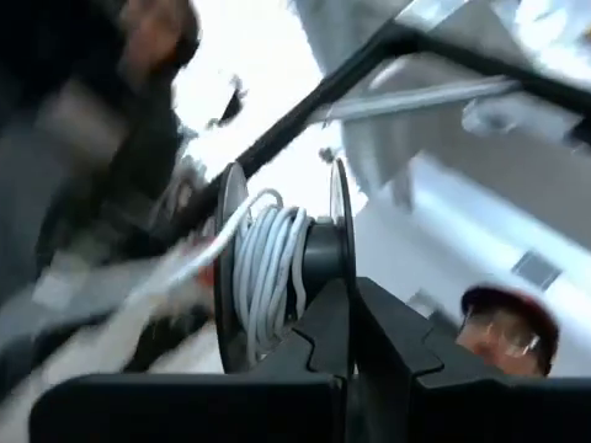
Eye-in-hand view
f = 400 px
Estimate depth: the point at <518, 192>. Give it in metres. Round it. 3.0 m
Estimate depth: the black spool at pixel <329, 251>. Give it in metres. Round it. 0.1 m
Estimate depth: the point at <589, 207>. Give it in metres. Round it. 2.5 m
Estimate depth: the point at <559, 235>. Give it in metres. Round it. 3.0 m
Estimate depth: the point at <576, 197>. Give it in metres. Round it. 2.6 m
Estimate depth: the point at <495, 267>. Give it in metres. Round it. 3.1 m
